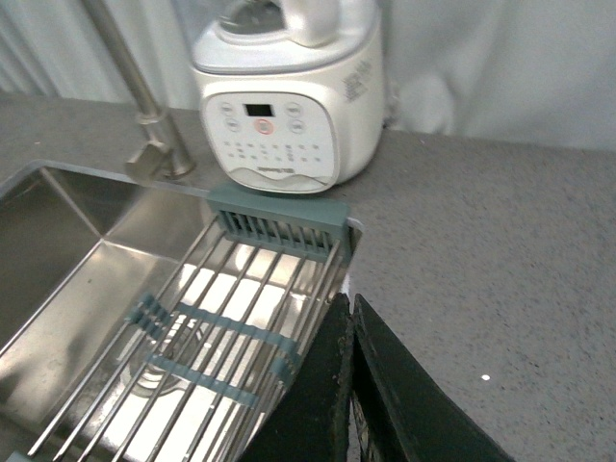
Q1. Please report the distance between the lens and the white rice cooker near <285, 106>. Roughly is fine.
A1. Its depth is about 37cm.

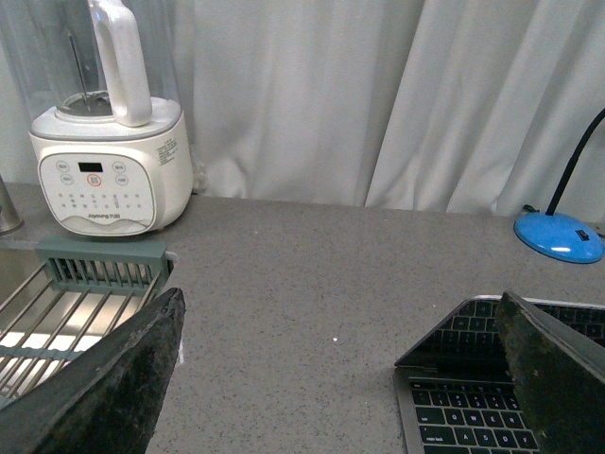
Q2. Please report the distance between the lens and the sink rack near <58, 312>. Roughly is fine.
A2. Its depth is about 56cm.

